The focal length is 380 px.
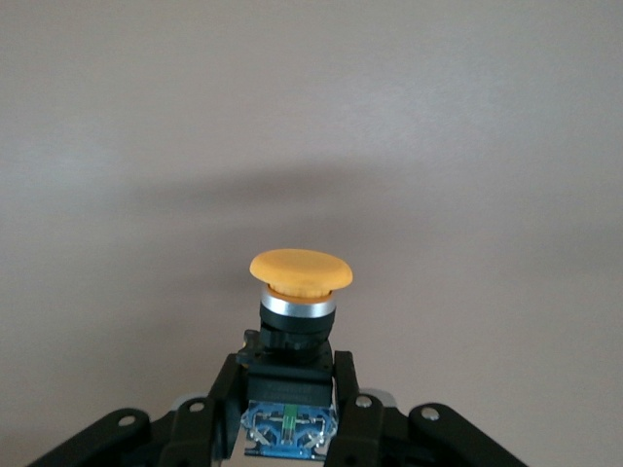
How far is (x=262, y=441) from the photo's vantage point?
0.470ft

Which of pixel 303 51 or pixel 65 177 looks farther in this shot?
pixel 65 177

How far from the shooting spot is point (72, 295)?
392 millimetres

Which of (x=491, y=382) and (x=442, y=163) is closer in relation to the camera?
(x=442, y=163)

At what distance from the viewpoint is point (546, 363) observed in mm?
363

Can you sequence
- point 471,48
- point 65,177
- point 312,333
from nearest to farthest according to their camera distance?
point 312,333, point 471,48, point 65,177

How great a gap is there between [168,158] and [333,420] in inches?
11.45

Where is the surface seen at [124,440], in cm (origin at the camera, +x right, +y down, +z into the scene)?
(-5.1, 5.5, 10.0)

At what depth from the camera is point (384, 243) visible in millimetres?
351

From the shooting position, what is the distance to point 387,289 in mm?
361

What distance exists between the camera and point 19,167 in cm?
36.7

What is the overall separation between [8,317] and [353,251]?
38.0 cm

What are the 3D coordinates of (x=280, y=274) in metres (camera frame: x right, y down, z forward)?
(-0.012, 0.015, 0.138)

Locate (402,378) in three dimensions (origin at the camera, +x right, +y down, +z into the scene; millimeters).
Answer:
(90, 146, 380)

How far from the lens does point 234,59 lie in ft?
1.074

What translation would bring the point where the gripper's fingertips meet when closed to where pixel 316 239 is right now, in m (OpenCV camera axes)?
(0.014, -0.055, 0.193)

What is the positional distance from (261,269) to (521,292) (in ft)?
0.988

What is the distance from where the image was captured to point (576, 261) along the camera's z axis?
339 millimetres

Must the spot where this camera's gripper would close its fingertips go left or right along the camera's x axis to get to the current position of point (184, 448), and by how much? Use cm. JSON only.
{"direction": "left", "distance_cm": 2.0}

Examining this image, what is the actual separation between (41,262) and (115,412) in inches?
14.09

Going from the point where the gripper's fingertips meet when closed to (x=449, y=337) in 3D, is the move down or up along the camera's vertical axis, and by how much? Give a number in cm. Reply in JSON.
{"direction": "down", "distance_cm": 4.0}

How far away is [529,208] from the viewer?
333 mm

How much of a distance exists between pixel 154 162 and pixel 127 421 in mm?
292

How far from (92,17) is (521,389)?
53.2cm

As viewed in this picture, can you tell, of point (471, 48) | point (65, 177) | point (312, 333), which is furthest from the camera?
point (65, 177)

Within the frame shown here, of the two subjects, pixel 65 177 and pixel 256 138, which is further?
pixel 65 177

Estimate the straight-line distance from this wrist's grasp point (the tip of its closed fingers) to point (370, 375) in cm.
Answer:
24.4
